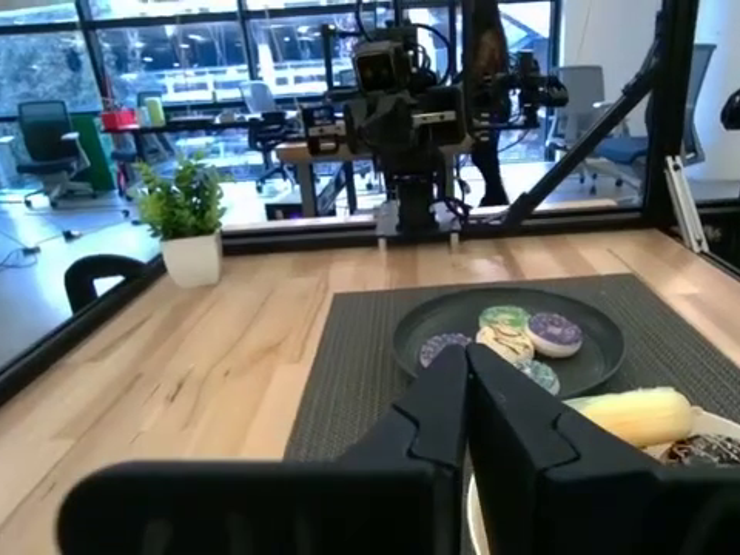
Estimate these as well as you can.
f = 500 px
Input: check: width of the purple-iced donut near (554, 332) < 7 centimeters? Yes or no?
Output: Yes
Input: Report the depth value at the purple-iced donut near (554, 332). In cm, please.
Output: 43.0 centimeters
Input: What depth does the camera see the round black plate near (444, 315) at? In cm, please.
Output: 49.1 centimeters
